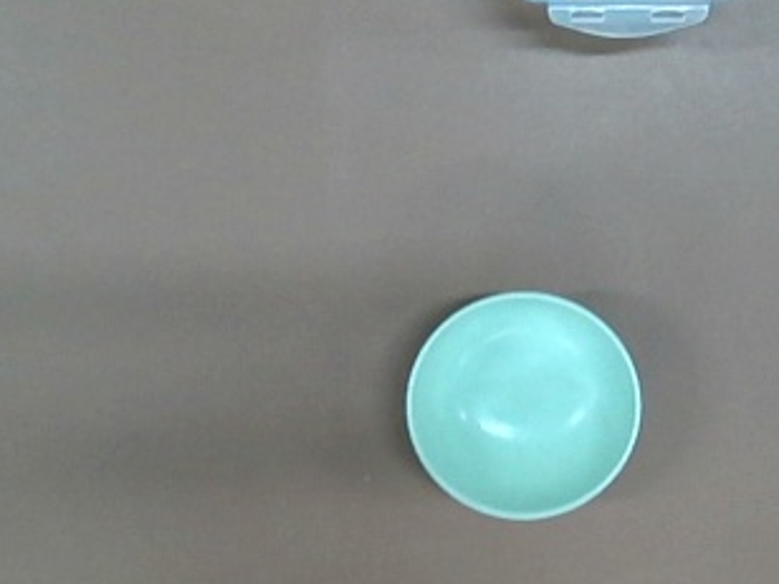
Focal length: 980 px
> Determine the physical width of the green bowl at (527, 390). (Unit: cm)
13.5 cm.
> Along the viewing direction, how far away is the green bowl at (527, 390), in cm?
58.7 cm.
